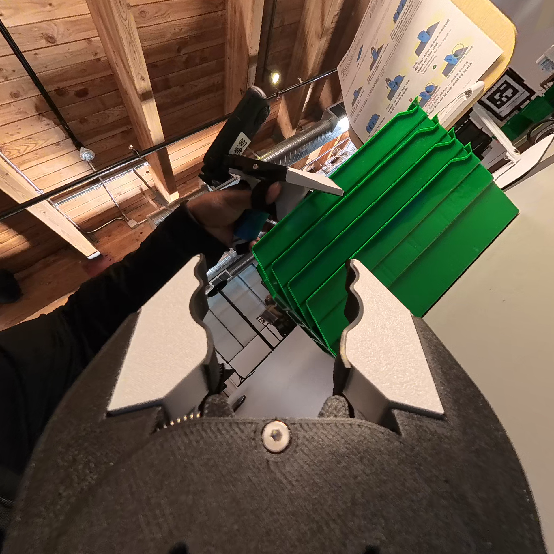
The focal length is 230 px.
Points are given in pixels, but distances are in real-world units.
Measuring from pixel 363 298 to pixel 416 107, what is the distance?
12.09 inches

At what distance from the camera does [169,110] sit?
264.7 cm

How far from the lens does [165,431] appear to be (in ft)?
0.167

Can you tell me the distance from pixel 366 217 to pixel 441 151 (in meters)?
0.121

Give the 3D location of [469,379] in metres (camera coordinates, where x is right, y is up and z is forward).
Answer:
(0.056, -0.030, 0.068)

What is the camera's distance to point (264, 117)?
0.305 meters

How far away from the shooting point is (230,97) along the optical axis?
2982mm

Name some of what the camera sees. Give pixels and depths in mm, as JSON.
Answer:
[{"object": "poster board", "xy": [419, 54], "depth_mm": 467}, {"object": "black sleeve", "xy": [90, 314], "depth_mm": 344}]

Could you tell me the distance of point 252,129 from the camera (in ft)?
0.994

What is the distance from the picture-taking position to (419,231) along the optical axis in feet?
0.835

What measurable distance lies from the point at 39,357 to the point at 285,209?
36.7cm

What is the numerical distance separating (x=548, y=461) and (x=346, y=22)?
543.4 centimetres

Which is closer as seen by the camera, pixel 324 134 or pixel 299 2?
pixel 299 2

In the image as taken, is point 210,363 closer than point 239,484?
No

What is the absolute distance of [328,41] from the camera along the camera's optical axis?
3.585 metres

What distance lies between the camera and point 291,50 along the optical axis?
3313mm

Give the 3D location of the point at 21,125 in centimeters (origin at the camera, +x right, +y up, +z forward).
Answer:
(-207.3, 122.4, 188.4)
